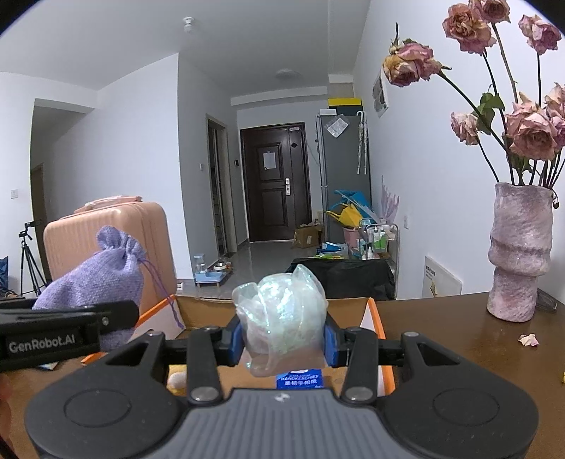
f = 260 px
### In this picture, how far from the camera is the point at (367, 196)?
2759 mm

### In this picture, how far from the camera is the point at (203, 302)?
415 mm

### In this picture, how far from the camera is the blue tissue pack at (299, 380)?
264 mm

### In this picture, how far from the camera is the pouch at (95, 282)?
141 mm

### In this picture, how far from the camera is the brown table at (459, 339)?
325 mm

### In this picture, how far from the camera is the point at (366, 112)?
2447 mm

